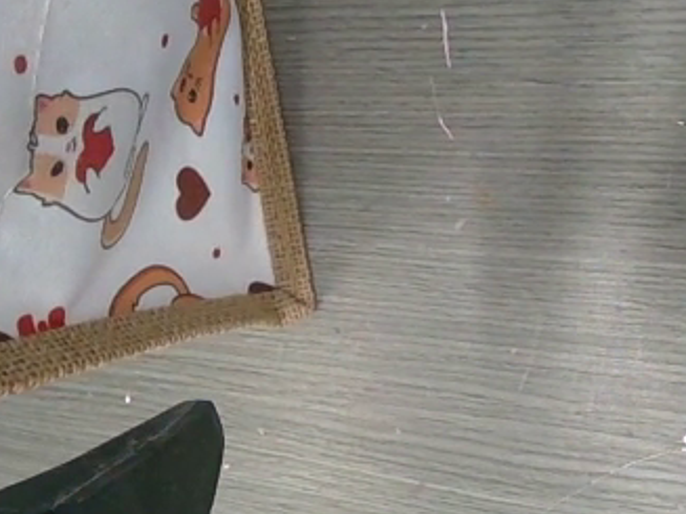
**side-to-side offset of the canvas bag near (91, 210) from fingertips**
Left by 8.8 cm

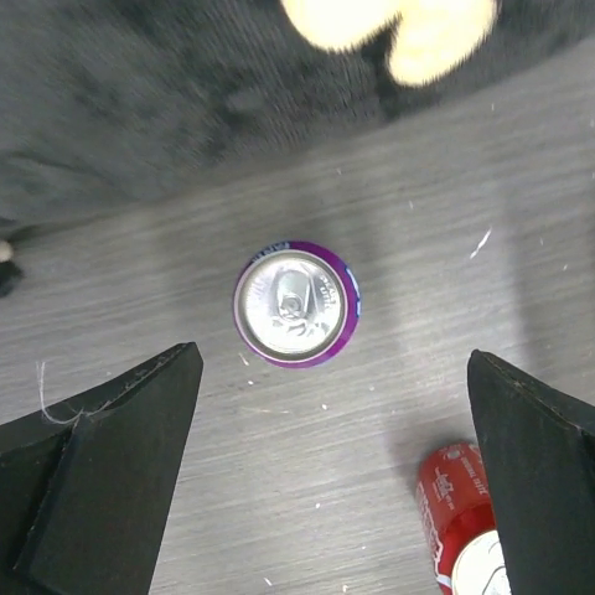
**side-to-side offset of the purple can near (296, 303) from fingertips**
Left by 1.8 cm

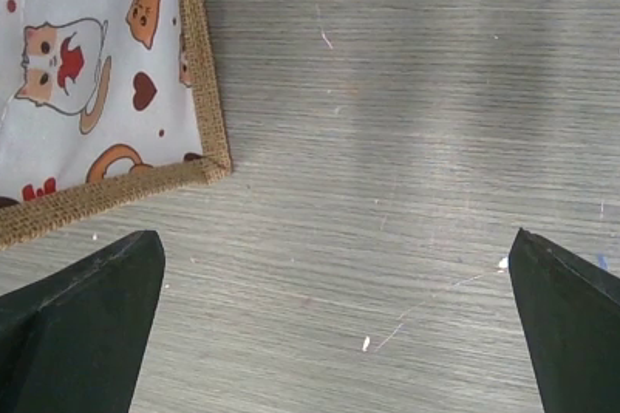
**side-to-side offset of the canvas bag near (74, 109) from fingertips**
Left by 8.7 cm

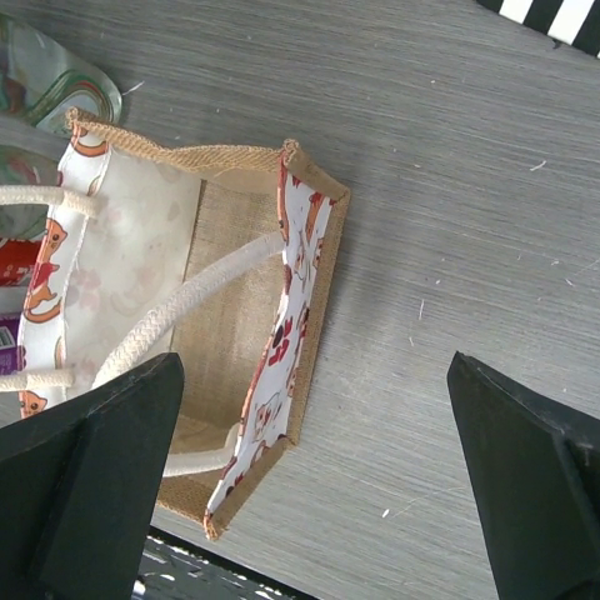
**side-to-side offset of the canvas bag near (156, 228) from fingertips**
Left by 12.1 cm

